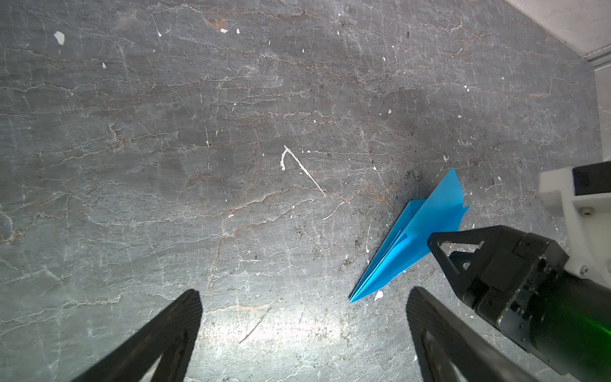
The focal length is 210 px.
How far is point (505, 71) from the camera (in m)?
0.392
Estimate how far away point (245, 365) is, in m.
0.196
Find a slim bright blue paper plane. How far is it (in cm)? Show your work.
Position in the image: (413, 238)
Edge pixels: (394, 225), (420, 258)
Size in pixels = √((420 − 394)² + (258 − 225)²) = 42 px
True size ≈ 4.9 cm
Distance from the camera = focal length × true size ÷ size in pixels = 210 × 4.9 ÷ 42 = 24.5 cm
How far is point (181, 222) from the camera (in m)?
0.190
